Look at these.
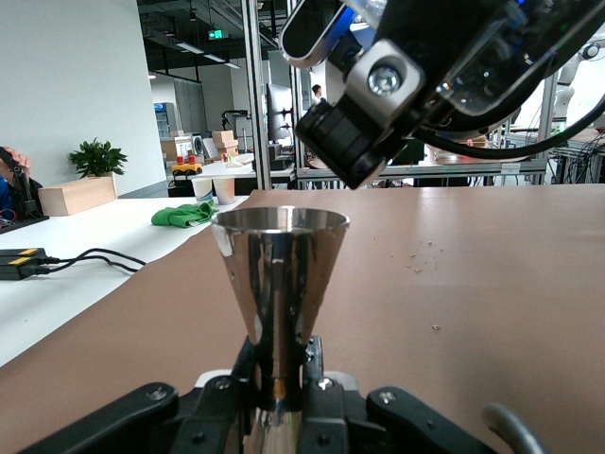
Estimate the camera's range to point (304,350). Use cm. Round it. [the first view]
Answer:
12 cm.
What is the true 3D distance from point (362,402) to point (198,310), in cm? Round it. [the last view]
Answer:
42 cm.
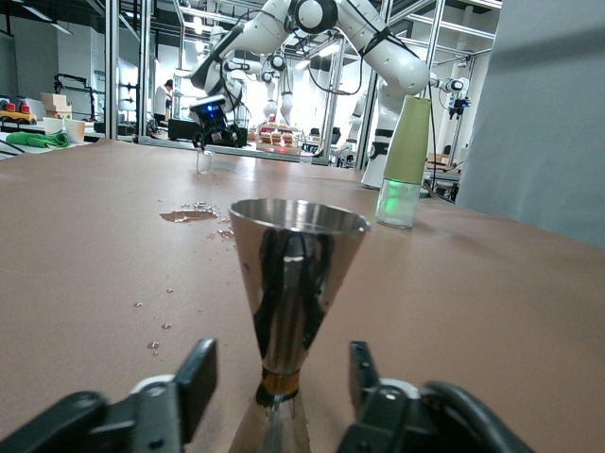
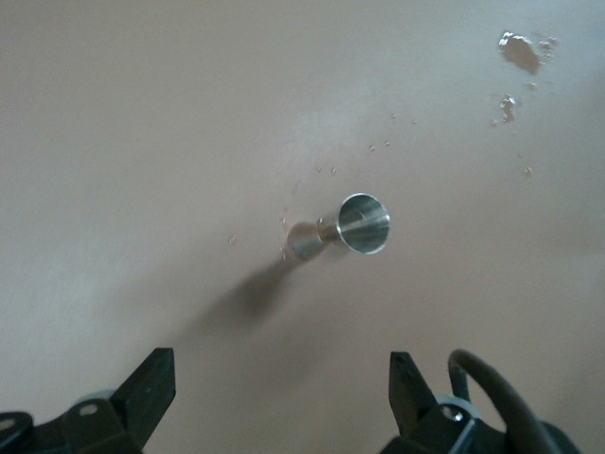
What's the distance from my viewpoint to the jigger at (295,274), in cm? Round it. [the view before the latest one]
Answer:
12 cm.
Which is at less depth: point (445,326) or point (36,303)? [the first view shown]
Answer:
Point (445,326).
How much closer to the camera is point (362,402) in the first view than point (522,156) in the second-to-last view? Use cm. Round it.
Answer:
151 cm.
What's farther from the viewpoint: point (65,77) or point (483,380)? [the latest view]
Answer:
Point (65,77).
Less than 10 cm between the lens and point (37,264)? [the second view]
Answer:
No.
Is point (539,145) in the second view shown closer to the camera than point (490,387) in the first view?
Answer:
No.
